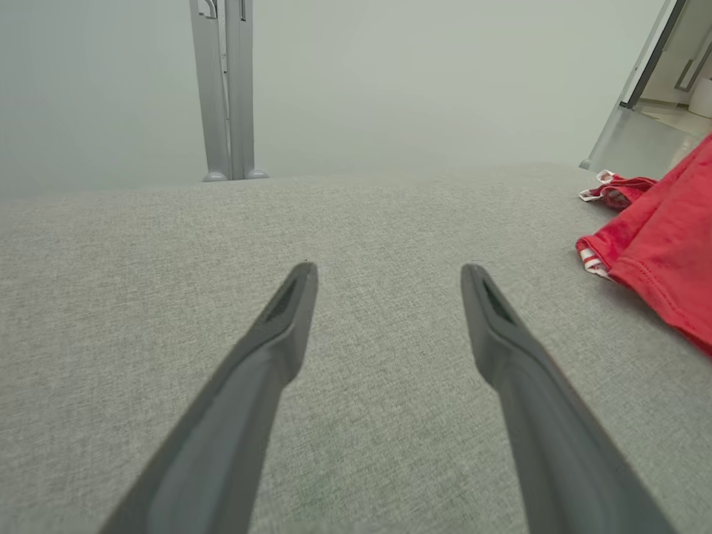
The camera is 6 inches above the table.
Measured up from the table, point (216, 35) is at 3 inches.
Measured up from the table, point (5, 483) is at 0 inches.
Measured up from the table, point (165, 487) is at 3 inches.
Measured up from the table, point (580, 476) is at 4 inches.
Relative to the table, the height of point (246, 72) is 1 inch.
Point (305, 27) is 4 inches above the table.
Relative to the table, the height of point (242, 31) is 3 inches.
